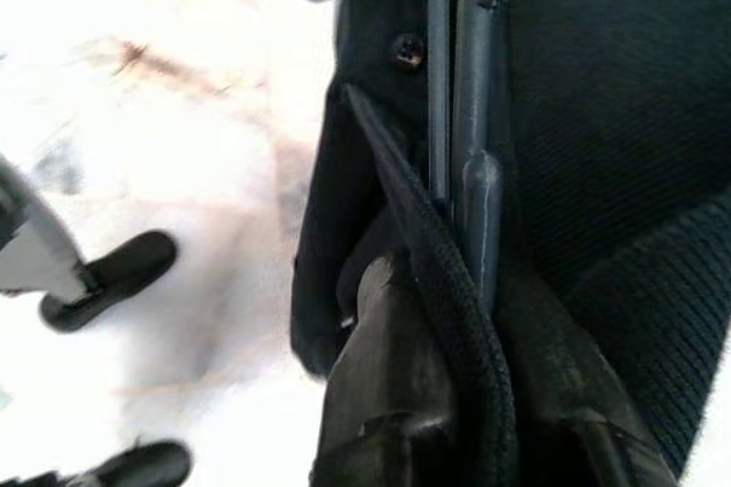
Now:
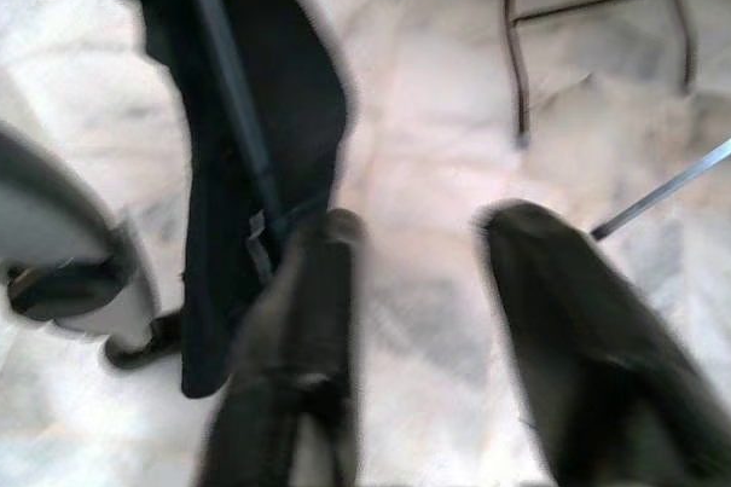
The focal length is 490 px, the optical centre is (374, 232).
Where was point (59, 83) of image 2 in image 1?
out of view
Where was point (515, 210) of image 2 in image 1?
on the gripper
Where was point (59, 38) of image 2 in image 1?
out of view
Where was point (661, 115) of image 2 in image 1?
out of view
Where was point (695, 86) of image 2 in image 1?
out of view
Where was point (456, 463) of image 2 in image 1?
hidden
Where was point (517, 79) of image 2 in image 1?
out of view
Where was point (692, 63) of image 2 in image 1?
out of view
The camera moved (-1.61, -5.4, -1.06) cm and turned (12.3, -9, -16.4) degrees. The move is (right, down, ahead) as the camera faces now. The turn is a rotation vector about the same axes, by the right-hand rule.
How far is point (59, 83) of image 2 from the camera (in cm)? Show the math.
Same point in image 1: out of view, so can't triangulate
Estimated depth ≈ 90.8 cm
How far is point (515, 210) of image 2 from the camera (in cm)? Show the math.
Same point in image 1: it moves with the camera, so can't triangulate
Estimated depth ≈ 9.8 cm
